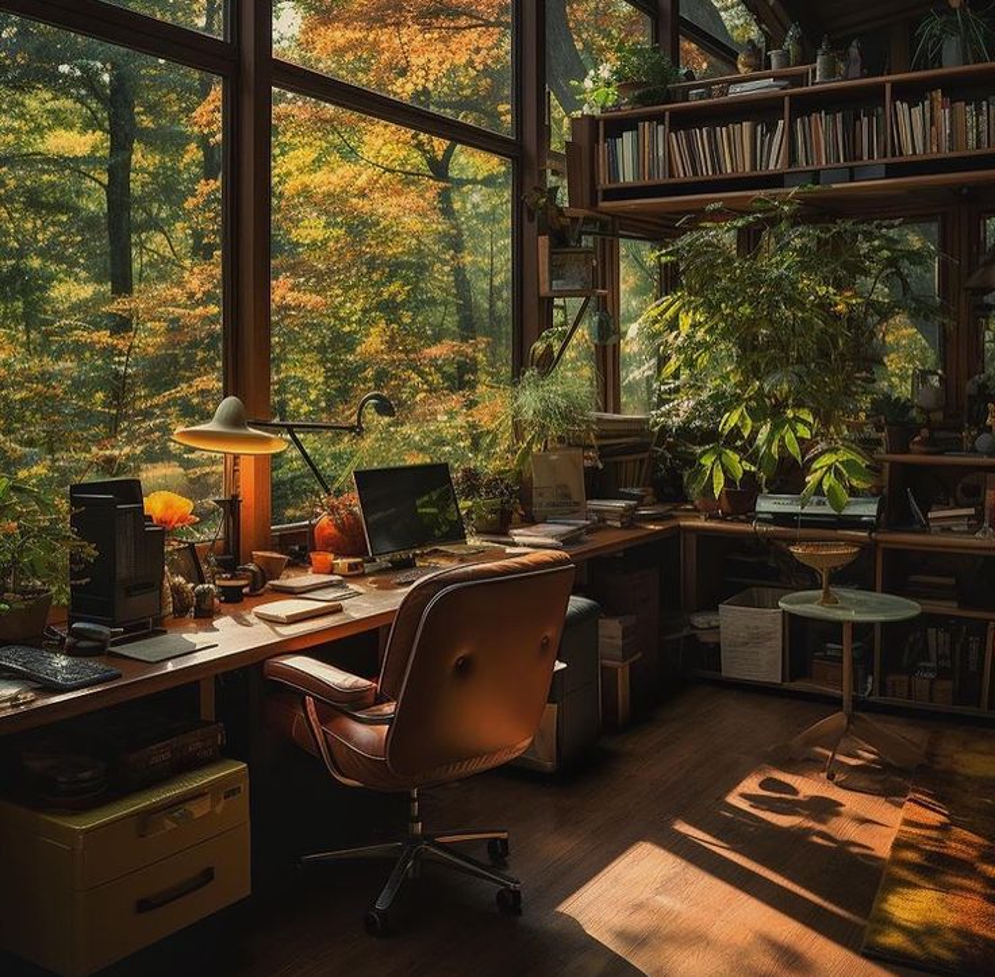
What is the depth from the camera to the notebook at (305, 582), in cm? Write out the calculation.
Opposite edges: (269, 589), (341, 577)
Physical span across the line of sight ≈ 23.1 cm
Span in the image = √((341 − 269)² + (589 − 577)²) = 73 px
Focal length ≈ 1140 px
Distance from the camera = focal length × physical span / span in the image = 1140 × 23.1 / 73 = 360.7 cm
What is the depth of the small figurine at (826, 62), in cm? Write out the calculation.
Opposite edges: (826, 37), (826, 82)
Physical span across the line of sight ≈ 19.9 cm
Span in the image = 82 − 37 = 45 px
Distance from the camera = focal length × physical span / span in the image = 1140 × 19.9 / 45 = 504.1 cm
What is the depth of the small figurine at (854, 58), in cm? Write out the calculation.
Opposite edges: (853, 39), (853, 78)
Physical span across the line of sight ≈ 17.7 cm
Span in the image = 78 − 39 = 39 px
Distance from the camera = focal length × physical span / span in the image = 1140 × 17.7 / 39 = 517.4 cm
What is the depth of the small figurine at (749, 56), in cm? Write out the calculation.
Opposite edges: (749, 38), (749, 73)
Physical span across the line of sight ≈ 16.9 cm
Span in the image = 73 − 38 = 35 px
Distance from the camera = focal length × physical span / span in the image = 1140 × 16.9 / 35 = 550.5 cm
